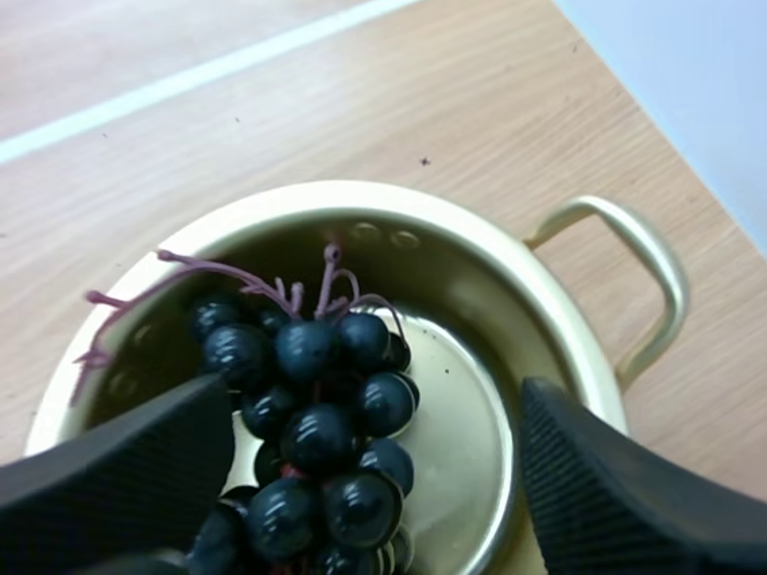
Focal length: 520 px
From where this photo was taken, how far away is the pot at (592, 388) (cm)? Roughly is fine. 15
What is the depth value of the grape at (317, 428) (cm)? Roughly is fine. 15
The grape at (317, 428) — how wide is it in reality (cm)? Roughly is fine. 2
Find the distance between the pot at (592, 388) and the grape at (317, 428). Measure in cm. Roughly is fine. 8
